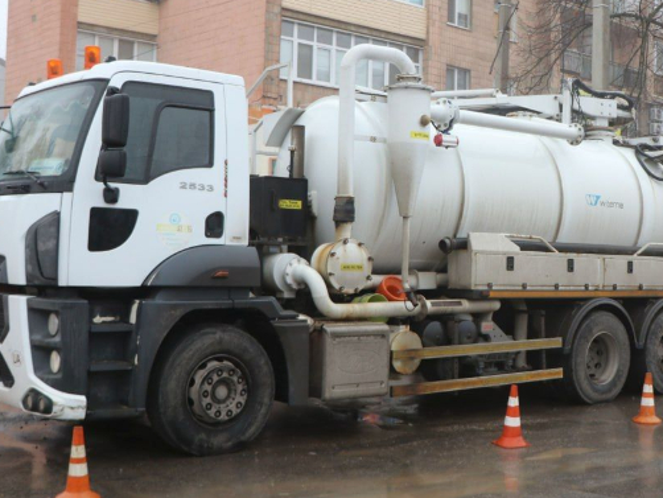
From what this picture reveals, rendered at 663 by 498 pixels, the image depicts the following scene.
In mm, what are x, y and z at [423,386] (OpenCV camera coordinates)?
(857, 1280, 8928)

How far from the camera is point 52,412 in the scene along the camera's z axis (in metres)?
6.83

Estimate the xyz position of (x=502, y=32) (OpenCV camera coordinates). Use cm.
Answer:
(318, -403, 1765)

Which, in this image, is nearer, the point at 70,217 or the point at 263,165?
the point at 70,217

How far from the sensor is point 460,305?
30.7ft

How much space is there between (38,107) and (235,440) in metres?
3.07

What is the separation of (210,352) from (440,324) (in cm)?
281

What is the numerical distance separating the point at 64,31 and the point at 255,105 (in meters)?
18.3

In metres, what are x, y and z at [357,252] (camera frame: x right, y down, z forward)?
(0.23, 0.03, 8.44)

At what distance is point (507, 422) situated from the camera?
8297 millimetres

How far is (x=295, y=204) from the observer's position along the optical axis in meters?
8.53

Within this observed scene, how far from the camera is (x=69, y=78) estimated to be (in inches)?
302

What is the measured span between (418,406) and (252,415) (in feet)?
10.7

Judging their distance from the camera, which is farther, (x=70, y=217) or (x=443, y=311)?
(x=443, y=311)

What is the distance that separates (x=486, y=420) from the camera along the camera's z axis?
9683mm

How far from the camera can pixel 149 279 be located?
23.9 ft

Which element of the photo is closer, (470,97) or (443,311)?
(443,311)

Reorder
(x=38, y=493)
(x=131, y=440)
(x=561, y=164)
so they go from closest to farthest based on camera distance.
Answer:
(x=38, y=493)
(x=131, y=440)
(x=561, y=164)

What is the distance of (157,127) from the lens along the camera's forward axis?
744cm

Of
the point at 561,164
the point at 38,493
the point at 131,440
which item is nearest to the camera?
the point at 38,493

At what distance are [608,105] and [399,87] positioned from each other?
13.1 feet

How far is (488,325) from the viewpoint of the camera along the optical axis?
32.0 ft

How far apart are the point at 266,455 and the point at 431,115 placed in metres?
3.52
